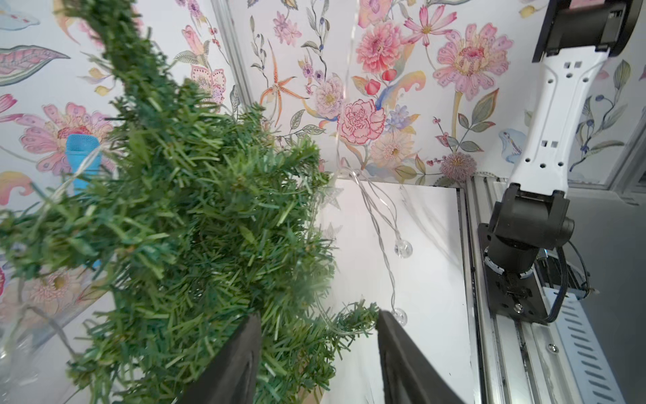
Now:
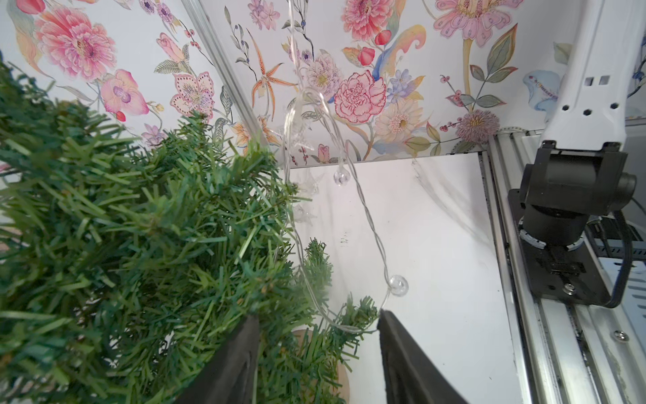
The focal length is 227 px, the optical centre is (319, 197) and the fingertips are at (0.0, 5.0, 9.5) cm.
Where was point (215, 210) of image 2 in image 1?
[264, 186]
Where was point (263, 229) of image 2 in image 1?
[298, 205]
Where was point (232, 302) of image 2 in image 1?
[267, 260]
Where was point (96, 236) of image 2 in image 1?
[180, 182]
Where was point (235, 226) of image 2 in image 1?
[277, 199]
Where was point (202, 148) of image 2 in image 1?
[257, 134]
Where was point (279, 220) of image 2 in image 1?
[309, 202]
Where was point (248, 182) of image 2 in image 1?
[294, 169]
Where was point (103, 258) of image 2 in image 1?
[179, 201]
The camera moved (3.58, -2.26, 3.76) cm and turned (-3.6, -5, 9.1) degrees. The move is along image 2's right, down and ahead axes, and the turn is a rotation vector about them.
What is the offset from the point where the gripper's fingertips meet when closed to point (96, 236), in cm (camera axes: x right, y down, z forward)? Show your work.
In image 1: (180, 182)
Lens distortion: small
Corrected for the turn = (180, 182) rotated by (3.6, 5, -9.1) degrees = (204, 188)
Parallax in x = 204 - 96 = 108 px
Pixels from centre = 204 - 319 = -115 px
Depth = (focal length × move right - pixels from centre × move ahead) / parallax = (227 × 3.58 - (-115) × 3.76) / 108 = (812.66 - (-432.4)) / 108 = 1245.06 / 108 = 11.5 cm
Right of the camera = (x - centre x) × depth / focal length = (96 - 319) × 11.5 / 227 = -11.3 cm
Down from the camera = (y - centre y) × depth / focal length = (236 - 197) × 11.5 / 227 = 2.0 cm
Offset = (right, down, depth) - fingertips = (-11.3, 2.0, 11.5) - (0.0, 5.0, 9.5) = (-11.3, -3.0, 2.0) cm
If I closed now, would that point be between the fingertips? no
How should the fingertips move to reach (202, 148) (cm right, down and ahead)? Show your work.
In image 1: (257, 134)
Lens distortion: small
Corrected for the turn = (257, 134) rotated by (3.6, 5, -9.1) degrees = (267, 129)
Parallax in x = 267 - 202 = 65 px
Pixels from centre = 267 - 319 = -52 px
Depth = (focal length × move right - pixels from centre × move ahead) / parallax = (227 × 3.58 - (-52) × 3.76) / 65 = (812.66 - (-195.52)) / 65 = 1008.18 / 65 = 15.5 cm
Right of the camera ≈ -8.0 cm
Down from the camera ≈ -3.1 cm
Offset = (right, down, depth) - fingertips = (-8.0, -3.1, 15.5) - (0.0, 5.0, 9.5) = (-8.0, -8.1, 6.0) cm
If I closed now, would that point be between the fingertips? no
